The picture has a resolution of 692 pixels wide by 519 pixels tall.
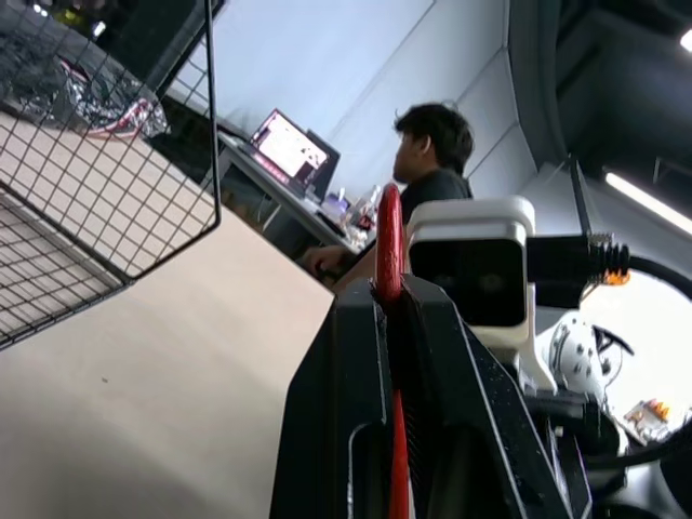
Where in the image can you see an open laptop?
(287, 146)

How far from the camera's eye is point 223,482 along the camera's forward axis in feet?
0.684

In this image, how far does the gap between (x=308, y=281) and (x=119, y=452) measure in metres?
0.449

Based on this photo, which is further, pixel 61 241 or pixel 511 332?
pixel 61 241

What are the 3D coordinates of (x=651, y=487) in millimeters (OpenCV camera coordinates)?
(191, 146, 276)

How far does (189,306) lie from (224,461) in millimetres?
139

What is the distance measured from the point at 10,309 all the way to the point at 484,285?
21.9 centimetres

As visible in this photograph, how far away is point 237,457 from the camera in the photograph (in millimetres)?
229

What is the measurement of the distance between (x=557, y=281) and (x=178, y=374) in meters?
0.210

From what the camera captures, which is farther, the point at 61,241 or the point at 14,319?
the point at 61,241

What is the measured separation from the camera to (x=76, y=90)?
42.0 centimetres

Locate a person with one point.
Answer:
(427, 161)

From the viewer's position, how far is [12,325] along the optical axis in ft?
0.648

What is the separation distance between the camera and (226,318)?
0.350 m

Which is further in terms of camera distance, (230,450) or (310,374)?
(230,450)

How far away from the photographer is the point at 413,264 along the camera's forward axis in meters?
0.165

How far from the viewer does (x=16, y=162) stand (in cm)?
32.6

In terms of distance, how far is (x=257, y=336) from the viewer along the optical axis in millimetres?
362

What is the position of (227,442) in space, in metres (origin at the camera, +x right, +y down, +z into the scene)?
(-0.068, 0.100, 0.234)
